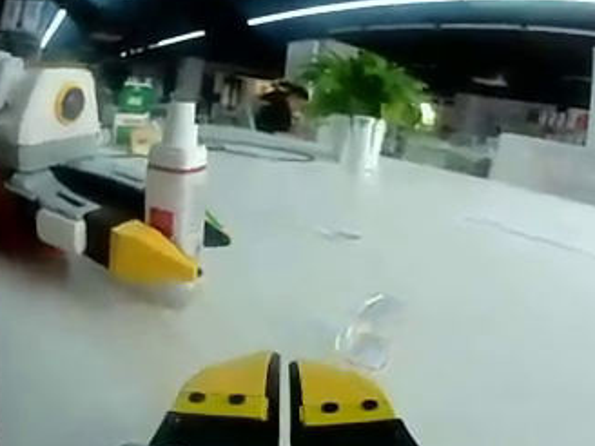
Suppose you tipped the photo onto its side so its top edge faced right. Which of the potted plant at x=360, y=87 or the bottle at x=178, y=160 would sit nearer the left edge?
the bottle
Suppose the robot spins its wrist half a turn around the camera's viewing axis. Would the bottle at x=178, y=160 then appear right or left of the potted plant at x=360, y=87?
right
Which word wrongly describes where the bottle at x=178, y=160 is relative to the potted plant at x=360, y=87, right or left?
right
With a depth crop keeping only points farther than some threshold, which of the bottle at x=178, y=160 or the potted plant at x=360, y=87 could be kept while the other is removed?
the potted plant
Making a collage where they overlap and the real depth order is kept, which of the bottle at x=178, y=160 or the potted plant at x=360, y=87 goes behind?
the potted plant
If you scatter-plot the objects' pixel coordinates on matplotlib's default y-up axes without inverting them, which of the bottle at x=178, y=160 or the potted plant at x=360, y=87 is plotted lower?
the potted plant
